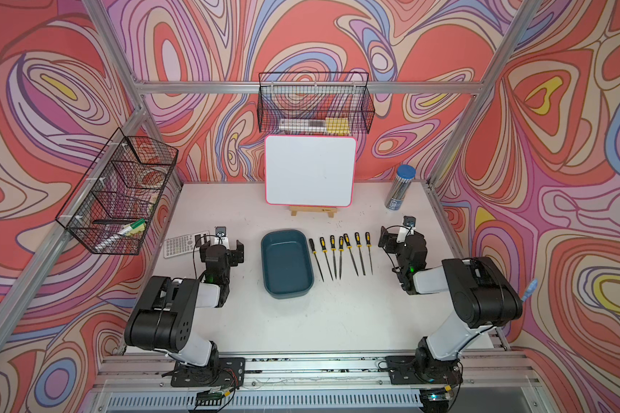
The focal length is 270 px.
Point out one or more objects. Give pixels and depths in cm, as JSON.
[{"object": "white calculator", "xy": [177, 245], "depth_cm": 99.9}, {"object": "yellow box in basket", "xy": [334, 126], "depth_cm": 83.8}, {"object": "pink framed whiteboard", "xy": [300, 170], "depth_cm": 102.6}, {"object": "aluminium frame back bar", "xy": [469, 88], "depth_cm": 91.2}, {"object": "aluminium base rail", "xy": [272, 382], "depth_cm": 73.8}]
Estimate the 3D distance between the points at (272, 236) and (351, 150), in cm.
43.5
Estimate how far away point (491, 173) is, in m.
0.893
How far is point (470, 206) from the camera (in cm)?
100.3
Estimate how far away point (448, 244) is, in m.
1.024
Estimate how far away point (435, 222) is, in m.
1.089
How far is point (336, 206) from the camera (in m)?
1.068
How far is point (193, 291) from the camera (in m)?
0.501
